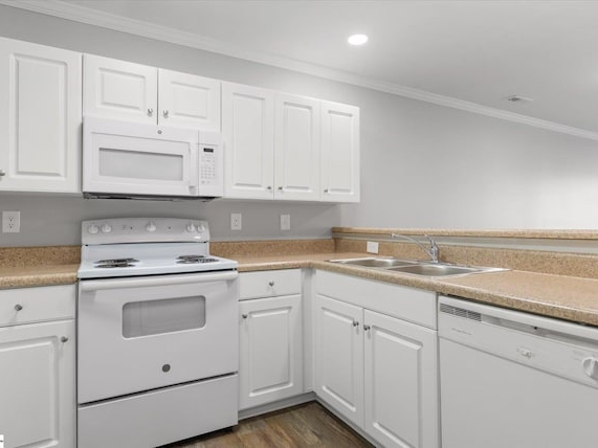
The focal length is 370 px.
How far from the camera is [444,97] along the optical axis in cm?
379

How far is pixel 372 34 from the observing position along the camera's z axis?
2551 mm

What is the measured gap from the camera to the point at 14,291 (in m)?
1.57

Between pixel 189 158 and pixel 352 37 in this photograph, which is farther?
pixel 352 37

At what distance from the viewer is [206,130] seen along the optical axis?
88.5 inches

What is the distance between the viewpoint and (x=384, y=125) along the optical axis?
3.46 m

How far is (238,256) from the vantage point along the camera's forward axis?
104 inches

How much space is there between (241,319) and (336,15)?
193cm

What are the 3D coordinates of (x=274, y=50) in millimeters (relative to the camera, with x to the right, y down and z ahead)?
(-181, -1303, 2789)

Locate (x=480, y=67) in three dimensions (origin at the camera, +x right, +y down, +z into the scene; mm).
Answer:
(1519, -1313, 3111)

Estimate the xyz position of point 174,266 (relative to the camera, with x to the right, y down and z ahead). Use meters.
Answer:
(-0.62, 0.21, 1.85)

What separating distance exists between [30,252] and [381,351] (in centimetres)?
197

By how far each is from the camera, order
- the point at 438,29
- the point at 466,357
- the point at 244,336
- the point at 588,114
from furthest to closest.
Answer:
the point at 588,114 → the point at 438,29 → the point at 244,336 → the point at 466,357

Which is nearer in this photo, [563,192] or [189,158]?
[189,158]

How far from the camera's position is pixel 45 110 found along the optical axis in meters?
1.84

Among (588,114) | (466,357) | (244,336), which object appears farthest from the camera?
(588,114)

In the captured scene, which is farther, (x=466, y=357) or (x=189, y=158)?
(x=189, y=158)

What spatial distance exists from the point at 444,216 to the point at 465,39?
1.74 m

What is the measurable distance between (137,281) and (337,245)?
1.77 metres

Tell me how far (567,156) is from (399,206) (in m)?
3.05

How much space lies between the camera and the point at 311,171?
2.63 m

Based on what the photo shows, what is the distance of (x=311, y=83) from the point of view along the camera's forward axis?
309 cm

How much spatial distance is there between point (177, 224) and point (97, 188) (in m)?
0.58
